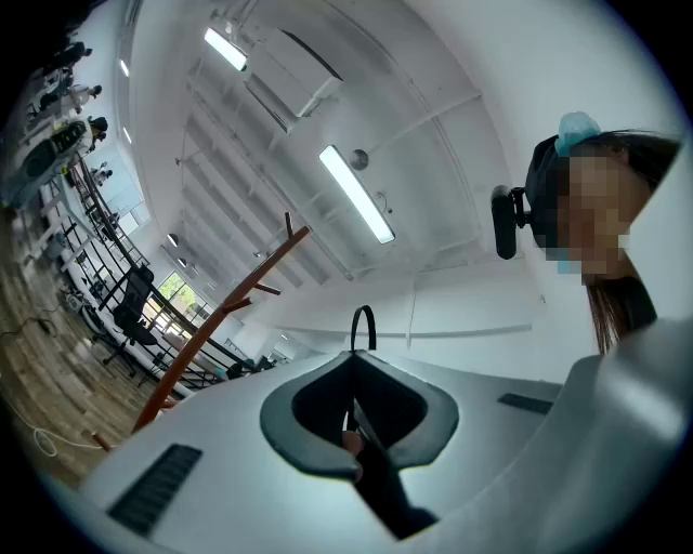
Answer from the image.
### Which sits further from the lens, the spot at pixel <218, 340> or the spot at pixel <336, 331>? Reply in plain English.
Of the spot at pixel <336, 331> and the spot at pixel <218, 340>, the one with the larger depth is the spot at pixel <218, 340>.

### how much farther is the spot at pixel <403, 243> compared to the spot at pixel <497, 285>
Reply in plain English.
The offset in depth of the spot at pixel <403, 243> relative to the spot at pixel <497, 285> is 2.8 feet.

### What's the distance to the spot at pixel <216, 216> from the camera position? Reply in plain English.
The spot at pixel <216, 216> has a depth from the camera of 11.2 feet.

